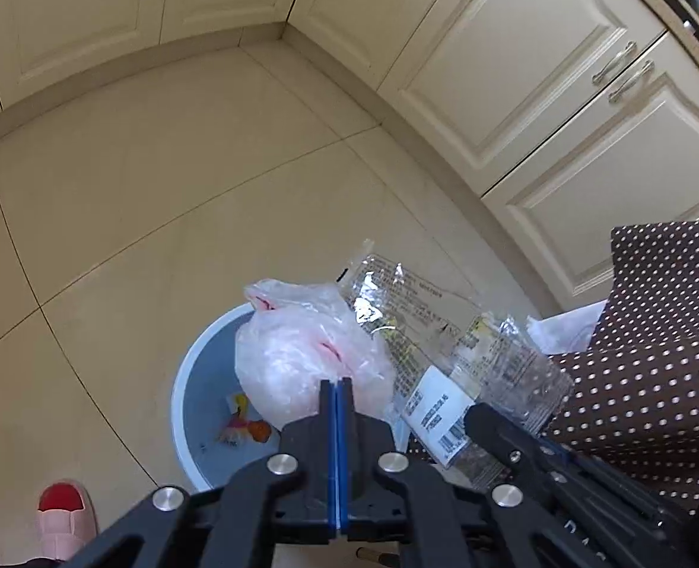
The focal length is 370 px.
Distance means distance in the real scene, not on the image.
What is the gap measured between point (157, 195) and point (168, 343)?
0.968 feet

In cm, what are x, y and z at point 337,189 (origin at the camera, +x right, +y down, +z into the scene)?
(-2.5, -21.6, 81.4)

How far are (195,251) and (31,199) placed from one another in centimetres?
38.2

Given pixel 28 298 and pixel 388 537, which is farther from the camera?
pixel 28 298

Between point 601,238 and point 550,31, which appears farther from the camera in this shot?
point 601,238

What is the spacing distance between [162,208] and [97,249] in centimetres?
15.0

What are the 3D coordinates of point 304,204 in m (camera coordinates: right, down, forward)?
(-0.095, -0.168, 0.756)

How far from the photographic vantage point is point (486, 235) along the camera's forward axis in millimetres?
956

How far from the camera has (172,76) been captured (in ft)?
2.492

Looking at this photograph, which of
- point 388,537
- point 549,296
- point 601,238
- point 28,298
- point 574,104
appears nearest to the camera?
point 388,537

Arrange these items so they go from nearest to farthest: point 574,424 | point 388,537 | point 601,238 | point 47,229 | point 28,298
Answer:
point 388,537 → point 574,424 → point 28,298 → point 47,229 → point 601,238

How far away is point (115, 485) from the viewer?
15.96 inches

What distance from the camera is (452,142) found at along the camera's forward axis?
33.69 inches

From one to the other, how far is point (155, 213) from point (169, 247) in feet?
0.261

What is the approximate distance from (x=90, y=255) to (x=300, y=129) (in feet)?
1.875

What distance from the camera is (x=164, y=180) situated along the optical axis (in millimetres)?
642

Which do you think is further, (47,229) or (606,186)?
(606,186)

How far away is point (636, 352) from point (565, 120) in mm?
642

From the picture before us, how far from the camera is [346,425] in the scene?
9.2 cm

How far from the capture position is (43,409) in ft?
1.302

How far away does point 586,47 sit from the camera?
19.60 inches

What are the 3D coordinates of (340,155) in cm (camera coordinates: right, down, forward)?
(-1.9, -31.7, 86.4)

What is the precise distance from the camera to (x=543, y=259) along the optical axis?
2.792 feet
